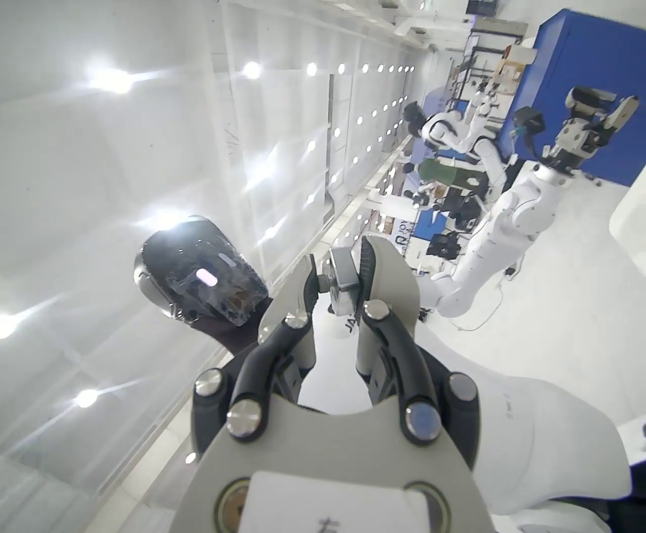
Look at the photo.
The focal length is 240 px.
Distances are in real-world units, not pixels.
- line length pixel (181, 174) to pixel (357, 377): 405 centimetres
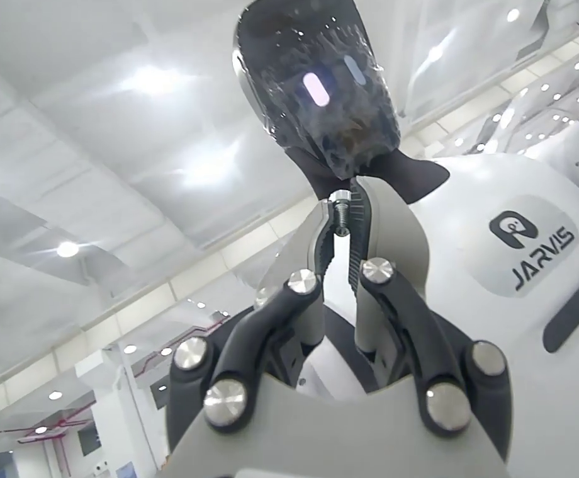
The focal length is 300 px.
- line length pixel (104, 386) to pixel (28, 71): 473 centimetres
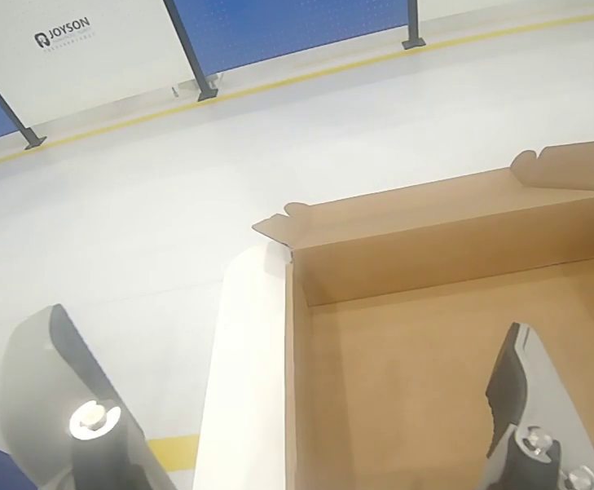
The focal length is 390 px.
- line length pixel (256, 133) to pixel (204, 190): 58 centimetres
